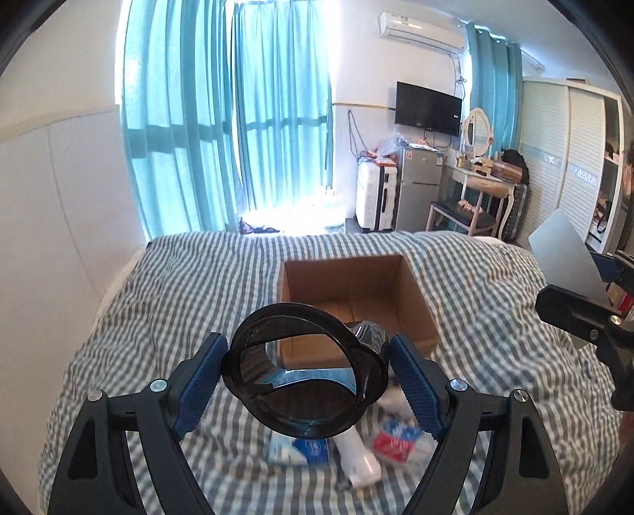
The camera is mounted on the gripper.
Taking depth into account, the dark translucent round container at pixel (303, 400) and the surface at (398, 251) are 0.527 m apart.
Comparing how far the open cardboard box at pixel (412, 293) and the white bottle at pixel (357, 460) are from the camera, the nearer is the white bottle.
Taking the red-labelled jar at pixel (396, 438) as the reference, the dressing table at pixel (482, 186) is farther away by 0.977 m.
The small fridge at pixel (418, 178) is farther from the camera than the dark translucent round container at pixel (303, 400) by 1.721 m.
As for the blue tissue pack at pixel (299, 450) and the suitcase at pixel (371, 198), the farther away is the suitcase.
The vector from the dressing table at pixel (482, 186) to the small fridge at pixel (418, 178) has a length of 0.673 m.
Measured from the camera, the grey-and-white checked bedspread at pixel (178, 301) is 0.455 m away.
